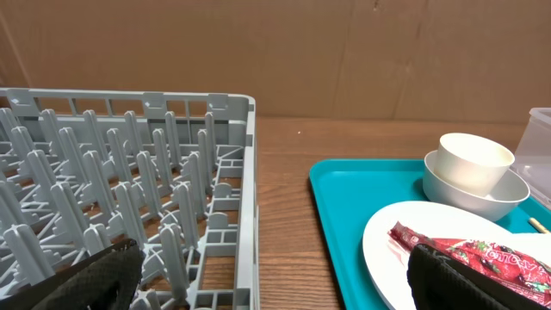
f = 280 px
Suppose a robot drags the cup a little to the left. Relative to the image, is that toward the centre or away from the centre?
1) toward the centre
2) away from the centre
1)

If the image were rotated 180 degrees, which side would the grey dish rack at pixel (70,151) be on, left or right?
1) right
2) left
1)

